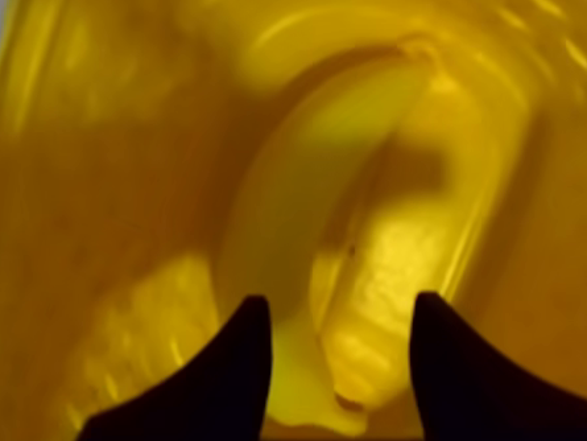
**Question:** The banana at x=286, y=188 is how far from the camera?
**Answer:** approx. 0.192 m

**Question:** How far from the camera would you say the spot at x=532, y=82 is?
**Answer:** approx. 0.177 m

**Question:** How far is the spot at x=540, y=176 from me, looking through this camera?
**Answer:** approx. 0.187 m

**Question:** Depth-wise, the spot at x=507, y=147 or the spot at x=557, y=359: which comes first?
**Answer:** the spot at x=557, y=359

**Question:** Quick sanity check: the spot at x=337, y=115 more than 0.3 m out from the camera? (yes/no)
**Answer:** no

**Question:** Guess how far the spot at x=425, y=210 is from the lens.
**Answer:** approx. 0.204 m

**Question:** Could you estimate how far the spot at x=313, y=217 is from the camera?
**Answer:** approx. 0.194 m

